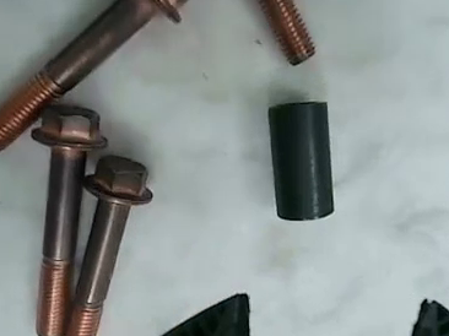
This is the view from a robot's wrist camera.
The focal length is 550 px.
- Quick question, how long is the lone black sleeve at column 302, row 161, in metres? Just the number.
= 0.03
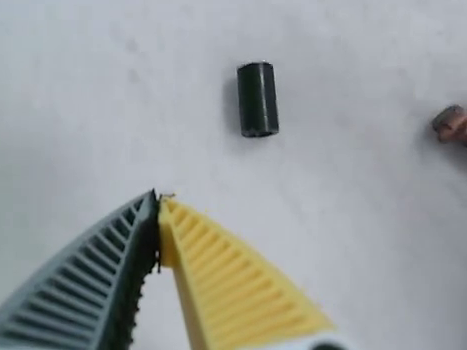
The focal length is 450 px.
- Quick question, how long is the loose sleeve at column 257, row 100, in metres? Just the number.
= 0.04
